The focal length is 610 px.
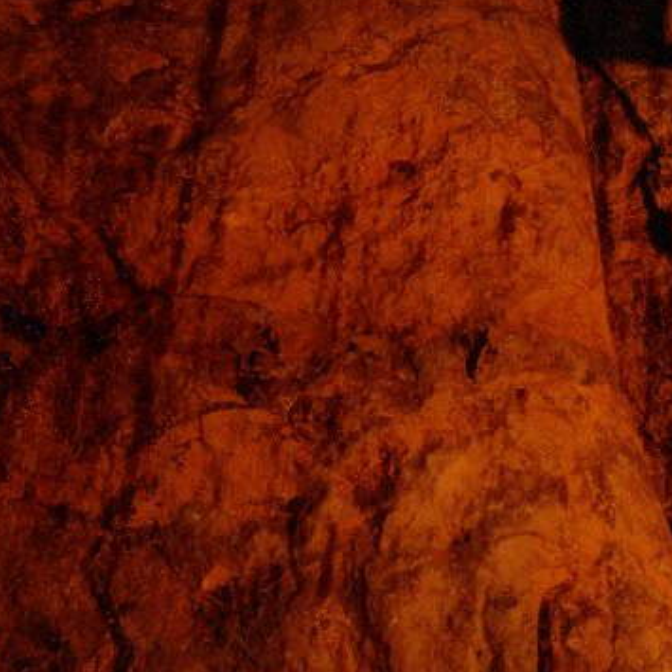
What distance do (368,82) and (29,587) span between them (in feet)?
4.45

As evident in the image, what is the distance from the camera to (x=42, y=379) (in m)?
1.39

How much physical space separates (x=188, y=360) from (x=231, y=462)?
0.80 ft

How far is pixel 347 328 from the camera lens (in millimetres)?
1396

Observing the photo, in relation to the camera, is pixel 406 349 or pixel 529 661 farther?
pixel 406 349

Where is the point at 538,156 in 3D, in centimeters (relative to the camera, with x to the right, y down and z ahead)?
(52, -46, 148)

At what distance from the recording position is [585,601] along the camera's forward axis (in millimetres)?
1201

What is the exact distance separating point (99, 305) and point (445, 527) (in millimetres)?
898

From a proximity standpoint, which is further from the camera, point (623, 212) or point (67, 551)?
point (623, 212)

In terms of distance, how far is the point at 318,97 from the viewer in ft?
4.75

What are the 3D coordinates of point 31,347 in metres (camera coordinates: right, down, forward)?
(-0.67, 0.02, 1.40)

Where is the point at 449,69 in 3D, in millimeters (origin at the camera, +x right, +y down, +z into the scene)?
(288, -677, 1467)

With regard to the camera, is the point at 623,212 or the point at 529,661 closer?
the point at 529,661

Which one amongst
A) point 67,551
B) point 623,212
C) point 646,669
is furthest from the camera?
point 623,212

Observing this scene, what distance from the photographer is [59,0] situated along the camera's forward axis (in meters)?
1.39

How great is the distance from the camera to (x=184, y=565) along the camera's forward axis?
131 centimetres

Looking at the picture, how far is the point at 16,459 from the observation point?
1.38 meters

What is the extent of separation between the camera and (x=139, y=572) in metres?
1.32

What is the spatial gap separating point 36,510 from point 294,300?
705 millimetres

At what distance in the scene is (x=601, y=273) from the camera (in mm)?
1527

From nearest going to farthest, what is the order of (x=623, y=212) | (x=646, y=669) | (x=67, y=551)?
(x=646, y=669) < (x=67, y=551) < (x=623, y=212)

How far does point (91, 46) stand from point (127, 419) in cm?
86

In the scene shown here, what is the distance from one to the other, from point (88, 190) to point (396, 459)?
919 mm
